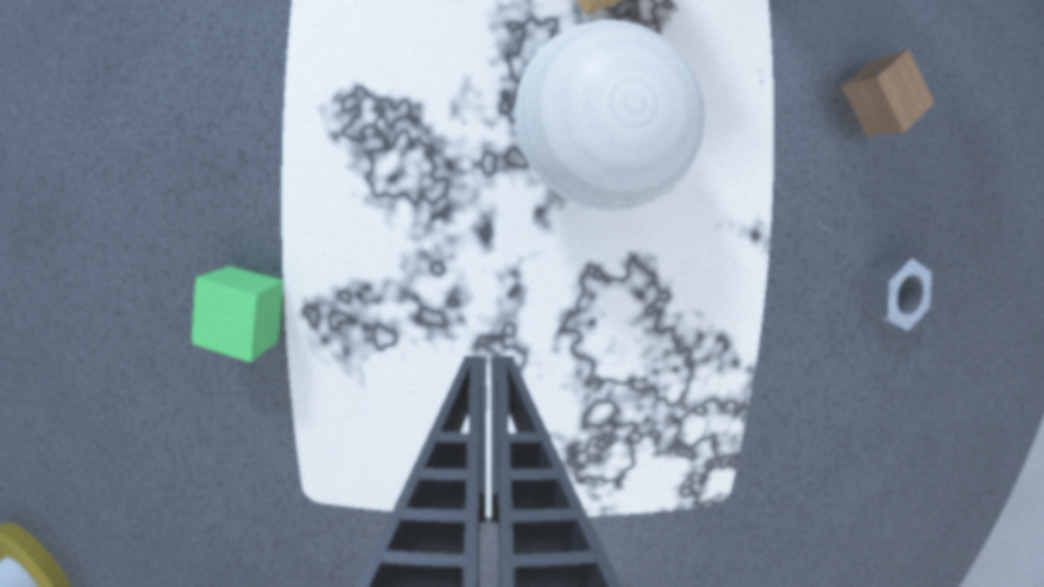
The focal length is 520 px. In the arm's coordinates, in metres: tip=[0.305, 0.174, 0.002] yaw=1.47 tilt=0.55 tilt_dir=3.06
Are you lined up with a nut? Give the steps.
Nut: pixel (909, 295)
Spot straight below the gripper: (492, 288)
Gap right in the image ≈ 0.217 m
Gap up in the image ≈ -0.009 m
Image right, in the arm's axes = (cos(yaw), sin(yaw)) = (cos(1.47), sin(1.47)) = (0.101, 0.995)
Image up, in the arm's axes = (-sin(yaw), cos(yaw)) = (-0.995, 0.101)
Move = gap right × image right + gap up × image up = 0.217 × (0.101, 0.995) + (-0.009) × (-0.995, 0.101) = (0.031, 0.215) m
Goal = tip + move = (0.305, 0.174) + (0.031, 0.215) = (0.336, 0.389) m
Length of the move = √(0.031² + 0.215²) = 0.217 m
Lined up (within 0.02 m)? 0.217 ≥ 0.02, so no
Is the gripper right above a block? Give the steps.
Block: pixel (237, 312)
Spot straight below the gripper: (492, 288)
Gap right in the image ≈ -0.101 m
Gap up in the image ≈ -0.006 m
Image right, in the arm's axes = (cos(yaw), sin(yaw)) = (cos(1.47), sin(1.47)) = (0.101, 0.995)
Image up, in the arm's axes = (-sin(yaw), cos(yaw)) = (-0.995, 0.101)
Move = gap right × image right + gap up × image up = -0.101 × (0.101, 0.995) + (-0.006) × (-0.995, 0.101) = (-0.004, -0.101) m
Goal = tip + move = (0.305, 0.174) + (-0.004, -0.101) = (0.301, 0.073) m
Length of the move = √((-0.004)² + (-0.101)²) = 0.101 m
Lined up (within 0.02 m)? 0.101 ≥ 0.02, so no
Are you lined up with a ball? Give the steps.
Ball: pixel (609, 115)
Spot straight below the gripper: (492, 288)
Gap right in the image ≈ 0.034 m
Gap up in the image ≈ 0.064 m
Image right, in the arm's axes = (cos(yaw), sin(yaw)) = (cos(1.47), sin(1.47)) = (0.101, 0.995)
Image up, in the arm's axes = (-sin(yaw), cos(yaw)) = (-0.995, 0.101)
Move = gap right × image right + gap up × image up = 0.034 × (0.101, 0.995) + 0.064 × (-0.995, 0.101) = (-0.060, 0.040) m
Goal = tip + move = (0.305, 0.174) + (-0.060, 0.040) = (0.245, 0.214) m
Length of the move = √((-0.060)² + 0.040²) = 0.072 m
Lined up (within 0.02 m)? 0.072 ≥ 0.02, so no
